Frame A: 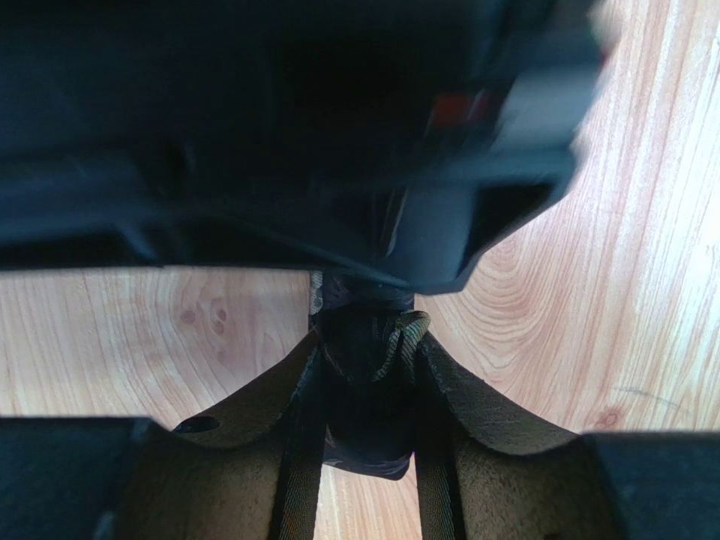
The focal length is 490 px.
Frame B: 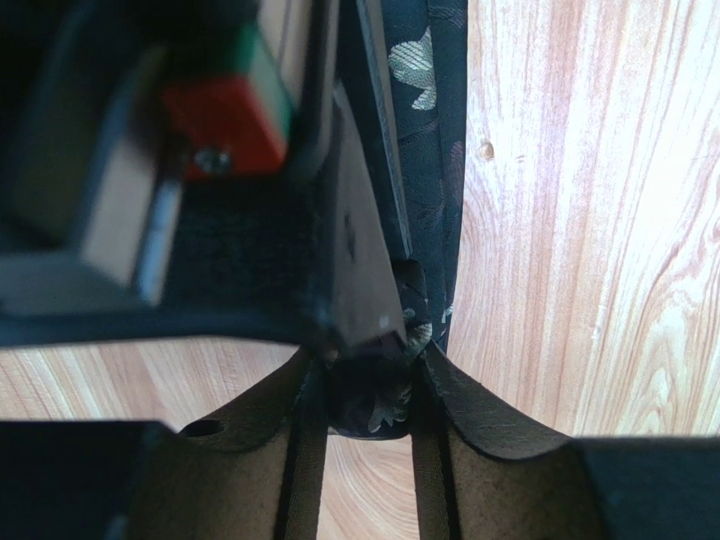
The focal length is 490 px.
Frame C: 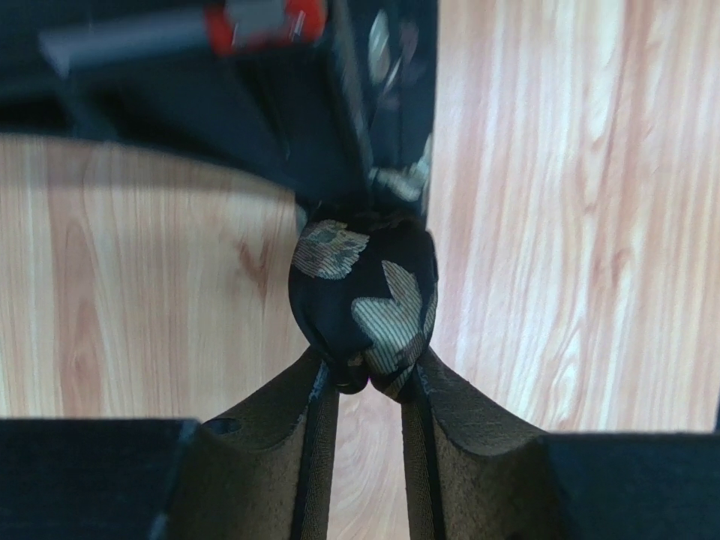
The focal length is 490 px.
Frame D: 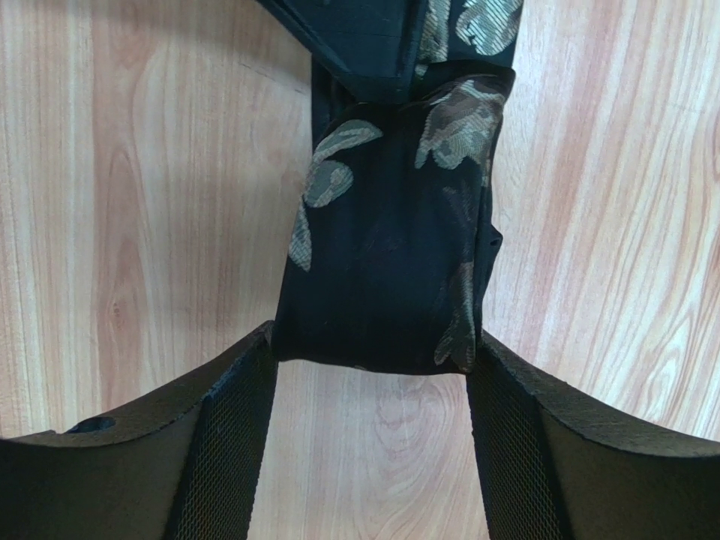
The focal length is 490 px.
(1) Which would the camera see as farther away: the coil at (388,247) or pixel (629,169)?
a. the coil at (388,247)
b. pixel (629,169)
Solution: b
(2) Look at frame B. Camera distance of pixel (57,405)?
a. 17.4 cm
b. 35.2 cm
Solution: a
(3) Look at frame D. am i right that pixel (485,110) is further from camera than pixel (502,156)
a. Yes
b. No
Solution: b
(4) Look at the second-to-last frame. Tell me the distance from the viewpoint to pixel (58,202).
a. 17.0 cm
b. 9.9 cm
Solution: a
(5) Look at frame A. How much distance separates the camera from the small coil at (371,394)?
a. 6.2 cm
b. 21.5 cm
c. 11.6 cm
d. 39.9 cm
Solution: c
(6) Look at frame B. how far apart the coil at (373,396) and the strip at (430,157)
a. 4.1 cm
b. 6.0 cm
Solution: b
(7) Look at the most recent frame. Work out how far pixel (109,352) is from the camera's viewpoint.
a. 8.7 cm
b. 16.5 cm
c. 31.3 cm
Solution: b
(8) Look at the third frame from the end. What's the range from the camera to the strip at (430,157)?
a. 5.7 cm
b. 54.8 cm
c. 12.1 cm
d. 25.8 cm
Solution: c
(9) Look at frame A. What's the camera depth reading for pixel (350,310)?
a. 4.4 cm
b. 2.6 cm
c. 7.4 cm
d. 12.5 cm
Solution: d
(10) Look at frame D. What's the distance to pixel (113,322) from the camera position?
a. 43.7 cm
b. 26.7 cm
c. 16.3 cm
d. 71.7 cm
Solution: c
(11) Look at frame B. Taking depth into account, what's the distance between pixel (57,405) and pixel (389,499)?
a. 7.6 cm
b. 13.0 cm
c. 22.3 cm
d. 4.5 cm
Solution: b
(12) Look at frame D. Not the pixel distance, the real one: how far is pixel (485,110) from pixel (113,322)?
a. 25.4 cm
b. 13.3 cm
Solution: b
